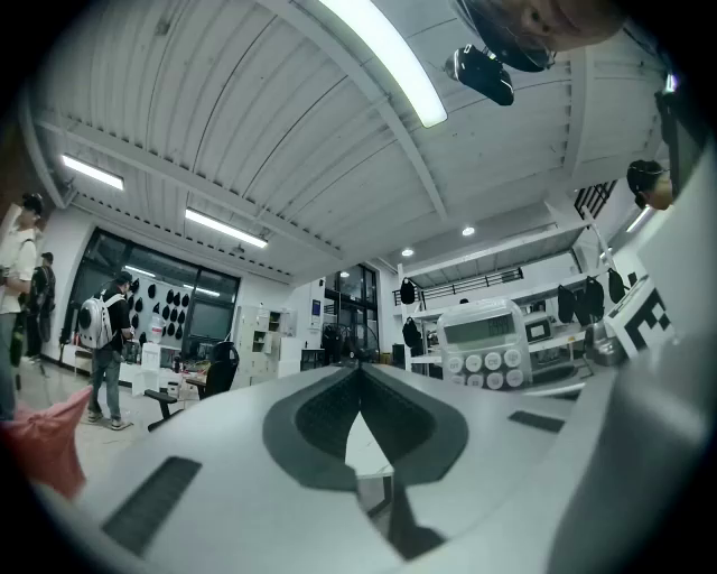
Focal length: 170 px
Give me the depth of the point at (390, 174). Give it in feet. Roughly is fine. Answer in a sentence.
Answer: The distance between the lens and the point at (390, 174) is 6 feet.
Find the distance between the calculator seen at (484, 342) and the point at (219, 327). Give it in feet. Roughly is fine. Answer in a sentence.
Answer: The actual distance between the calculator seen at (484, 342) and the point at (219, 327) is close to 14 feet.
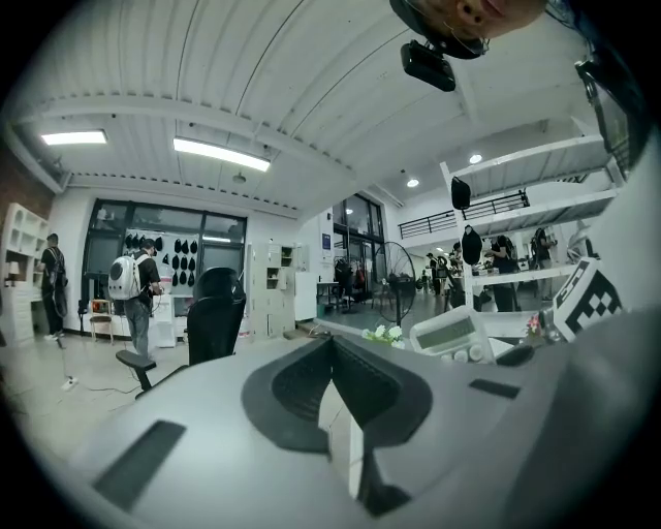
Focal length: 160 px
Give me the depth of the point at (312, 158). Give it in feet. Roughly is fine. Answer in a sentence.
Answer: The distance between the lens and the point at (312, 158) is 6 feet.
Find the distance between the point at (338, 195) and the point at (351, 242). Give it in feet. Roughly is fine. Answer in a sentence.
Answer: The actual distance between the point at (338, 195) and the point at (351, 242) is close to 9 feet.
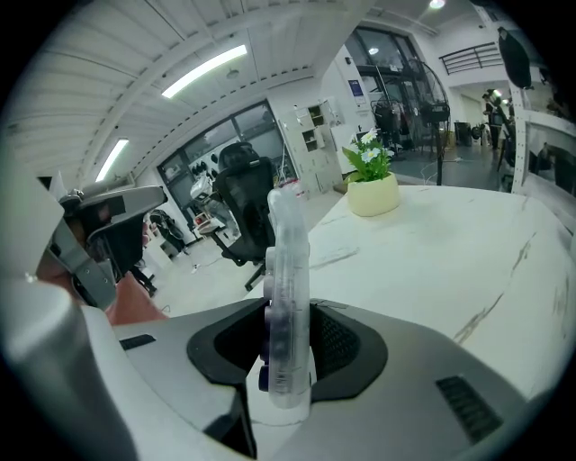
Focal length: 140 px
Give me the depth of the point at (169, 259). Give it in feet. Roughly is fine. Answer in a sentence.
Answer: The distance between the lens and the point at (169, 259) is 10 feet.
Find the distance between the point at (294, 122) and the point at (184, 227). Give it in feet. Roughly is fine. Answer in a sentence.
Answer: The actual distance between the point at (294, 122) and the point at (184, 227) is close to 13 feet.
